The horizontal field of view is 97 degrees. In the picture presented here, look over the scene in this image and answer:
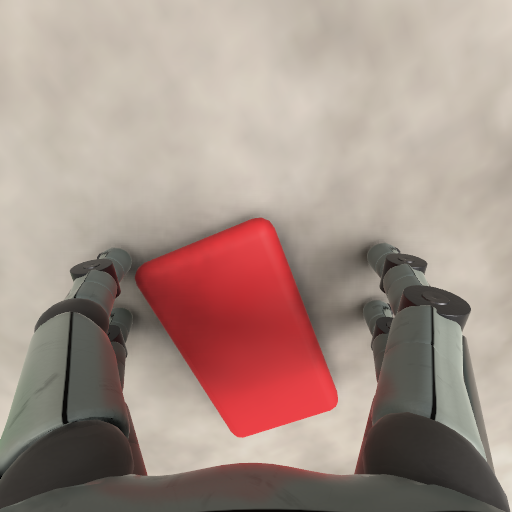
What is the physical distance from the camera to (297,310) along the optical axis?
124 millimetres

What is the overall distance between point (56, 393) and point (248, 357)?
0.101 m

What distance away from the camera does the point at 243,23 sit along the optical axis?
97 millimetres

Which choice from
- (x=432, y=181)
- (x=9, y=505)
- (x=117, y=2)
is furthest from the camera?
(x=432, y=181)

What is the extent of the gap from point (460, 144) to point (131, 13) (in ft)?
0.537

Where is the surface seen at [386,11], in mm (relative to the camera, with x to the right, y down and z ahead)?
(56, -105, 97)

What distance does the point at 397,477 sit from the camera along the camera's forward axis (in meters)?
0.032

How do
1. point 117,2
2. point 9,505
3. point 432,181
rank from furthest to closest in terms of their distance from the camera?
point 432,181 > point 117,2 > point 9,505

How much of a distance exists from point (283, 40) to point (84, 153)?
0.350ft

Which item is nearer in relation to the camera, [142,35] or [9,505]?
[9,505]

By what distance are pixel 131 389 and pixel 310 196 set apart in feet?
0.581

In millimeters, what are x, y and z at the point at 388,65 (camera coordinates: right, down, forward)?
(61, -87, 103)

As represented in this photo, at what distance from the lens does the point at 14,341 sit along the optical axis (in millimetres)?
145

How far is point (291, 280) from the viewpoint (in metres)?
0.121

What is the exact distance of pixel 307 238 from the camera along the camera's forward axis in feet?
0.421

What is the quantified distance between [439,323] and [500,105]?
0.124 metres

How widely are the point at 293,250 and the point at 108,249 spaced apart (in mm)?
101

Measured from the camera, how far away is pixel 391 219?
126 millimetres

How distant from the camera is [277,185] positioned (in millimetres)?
119

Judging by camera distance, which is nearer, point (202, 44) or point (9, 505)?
point (9, 505)

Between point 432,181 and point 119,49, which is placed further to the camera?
point 432,181

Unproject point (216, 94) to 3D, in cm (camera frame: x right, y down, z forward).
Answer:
(-1.8, -7.5, 10.5)

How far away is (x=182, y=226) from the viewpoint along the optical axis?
0.124 metres
